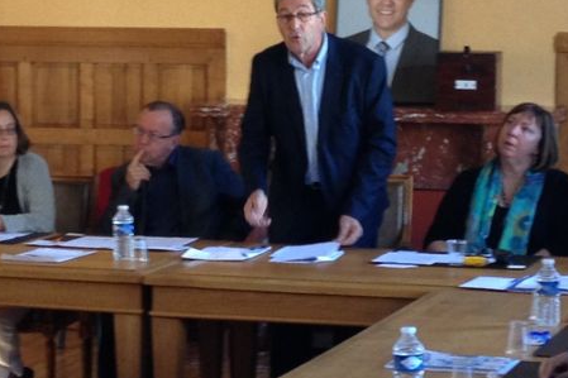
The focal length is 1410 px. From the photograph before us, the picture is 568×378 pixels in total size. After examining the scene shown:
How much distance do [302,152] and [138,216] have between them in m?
0.82

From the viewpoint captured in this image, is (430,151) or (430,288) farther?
(430,151)

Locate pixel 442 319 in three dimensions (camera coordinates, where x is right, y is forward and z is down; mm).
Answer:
(395, 3539, 326)

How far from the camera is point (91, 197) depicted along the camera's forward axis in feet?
19.2

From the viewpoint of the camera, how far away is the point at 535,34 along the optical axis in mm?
6715

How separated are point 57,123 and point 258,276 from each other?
340 centimetres

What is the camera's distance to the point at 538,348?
317 cm

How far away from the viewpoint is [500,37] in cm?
675

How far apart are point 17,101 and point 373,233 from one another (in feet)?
9.75

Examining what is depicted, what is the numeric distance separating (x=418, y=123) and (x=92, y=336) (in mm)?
2046

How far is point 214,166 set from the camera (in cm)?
555

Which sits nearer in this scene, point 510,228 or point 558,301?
point 558,301

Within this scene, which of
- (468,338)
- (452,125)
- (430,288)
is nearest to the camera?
(468,338)

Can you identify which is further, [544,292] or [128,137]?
[128,137]

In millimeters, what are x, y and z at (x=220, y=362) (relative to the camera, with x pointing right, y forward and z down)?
(-227, 5072, 622)

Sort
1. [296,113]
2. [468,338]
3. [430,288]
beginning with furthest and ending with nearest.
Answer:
[296,113] > [430,288] > [468,338]

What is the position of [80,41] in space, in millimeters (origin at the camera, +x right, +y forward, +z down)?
(-1054, 7271, -766)

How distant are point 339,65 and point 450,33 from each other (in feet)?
6.29

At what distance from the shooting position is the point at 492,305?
3791 millimetres

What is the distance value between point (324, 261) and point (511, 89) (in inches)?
99.7

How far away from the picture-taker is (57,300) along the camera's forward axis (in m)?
4.40

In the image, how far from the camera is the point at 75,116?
289 inches

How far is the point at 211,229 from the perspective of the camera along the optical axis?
5.49 metres
